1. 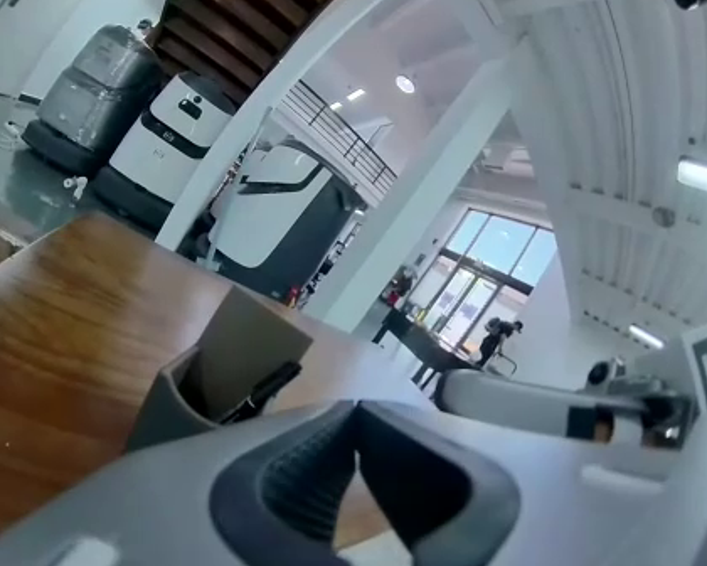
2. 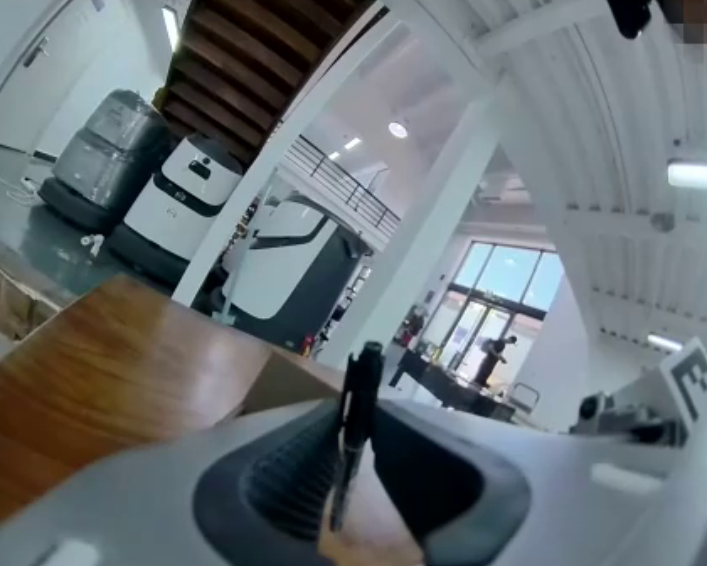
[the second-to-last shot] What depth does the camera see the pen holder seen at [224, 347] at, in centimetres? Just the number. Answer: 20
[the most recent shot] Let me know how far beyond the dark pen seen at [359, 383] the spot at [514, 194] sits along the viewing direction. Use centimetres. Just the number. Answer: 579
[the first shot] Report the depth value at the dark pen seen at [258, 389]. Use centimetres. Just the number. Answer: 19
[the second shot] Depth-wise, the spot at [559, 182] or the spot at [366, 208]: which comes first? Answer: spot at [559, 182]
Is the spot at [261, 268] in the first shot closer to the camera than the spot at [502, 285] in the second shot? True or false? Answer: true
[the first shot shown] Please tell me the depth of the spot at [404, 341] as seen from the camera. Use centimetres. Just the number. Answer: 154
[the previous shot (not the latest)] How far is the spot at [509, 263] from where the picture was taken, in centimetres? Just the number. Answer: 633
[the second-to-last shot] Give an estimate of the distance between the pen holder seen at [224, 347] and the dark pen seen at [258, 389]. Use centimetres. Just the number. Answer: 5
